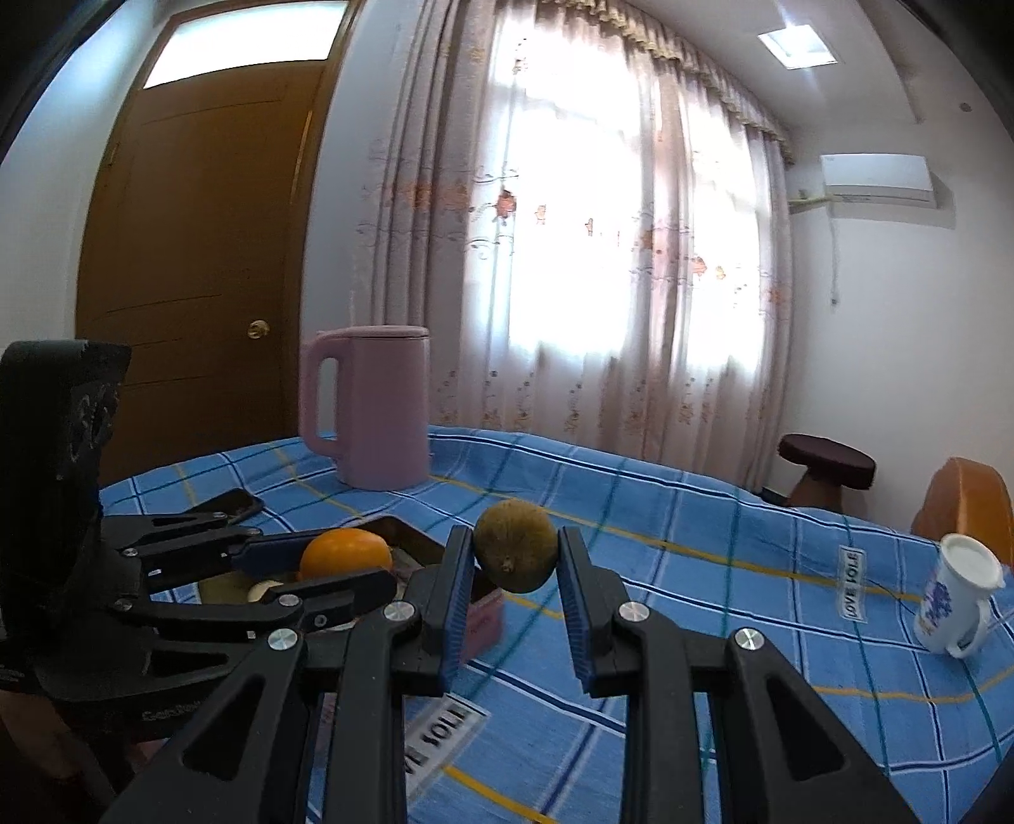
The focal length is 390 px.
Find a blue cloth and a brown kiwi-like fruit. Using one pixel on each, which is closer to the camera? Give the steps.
Blue cloth: pixel (702, 550), depth ≈ 37.1 cm
Brown kiwi-like fruit: pixel (515, 533), depth ≈ 10.9 cm
Depths: 10.9 < 37.1
Closer: brown kiwi-like fruit
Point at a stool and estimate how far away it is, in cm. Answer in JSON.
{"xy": [832, 464], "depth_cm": 139.9}
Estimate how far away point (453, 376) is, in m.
1.141
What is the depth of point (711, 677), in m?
0.061
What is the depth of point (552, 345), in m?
1.316
